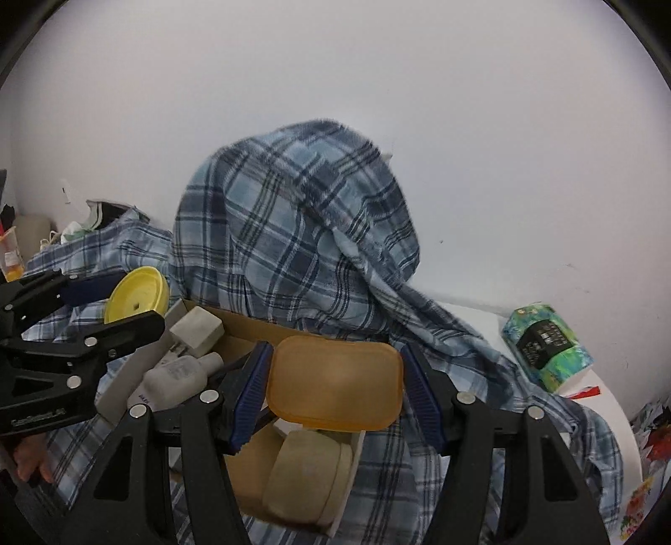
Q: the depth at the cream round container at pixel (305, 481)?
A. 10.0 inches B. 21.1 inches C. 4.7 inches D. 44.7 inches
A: C
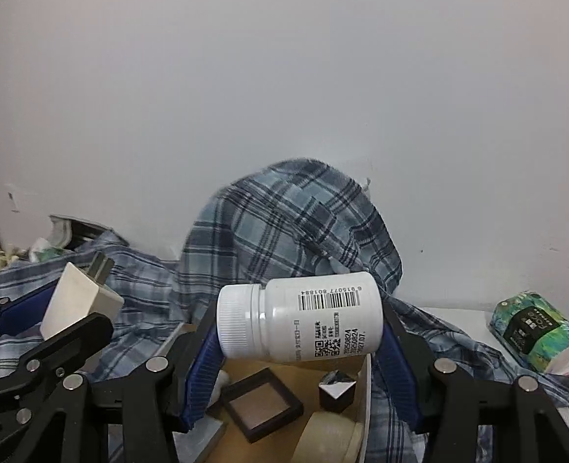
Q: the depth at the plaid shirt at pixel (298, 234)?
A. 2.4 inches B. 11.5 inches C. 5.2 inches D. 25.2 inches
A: B
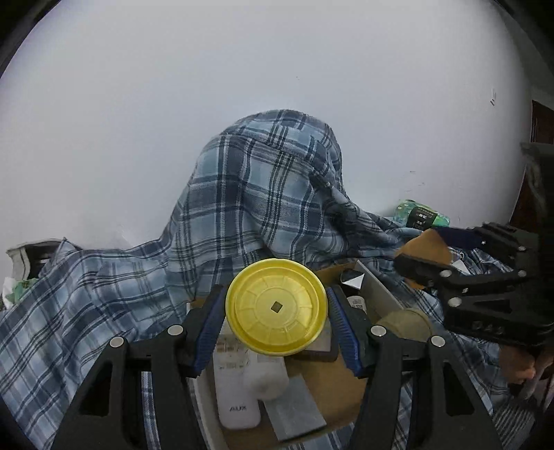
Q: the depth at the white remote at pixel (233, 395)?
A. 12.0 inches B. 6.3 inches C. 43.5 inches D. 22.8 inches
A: B
